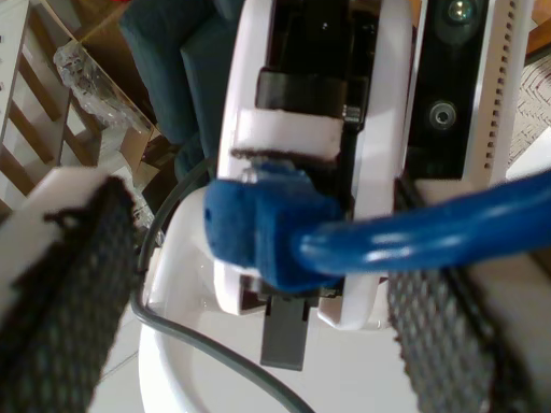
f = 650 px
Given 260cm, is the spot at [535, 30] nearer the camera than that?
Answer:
Yes.
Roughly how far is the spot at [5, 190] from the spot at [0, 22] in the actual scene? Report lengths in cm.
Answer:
Roughly 89.6cm.
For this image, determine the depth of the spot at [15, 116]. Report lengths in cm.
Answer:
Roughly 364.9cm.
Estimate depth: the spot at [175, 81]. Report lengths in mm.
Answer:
Roughly 2104mm.
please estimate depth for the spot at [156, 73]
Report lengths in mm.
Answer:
Roughly 2057mm.
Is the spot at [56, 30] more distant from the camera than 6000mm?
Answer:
No.
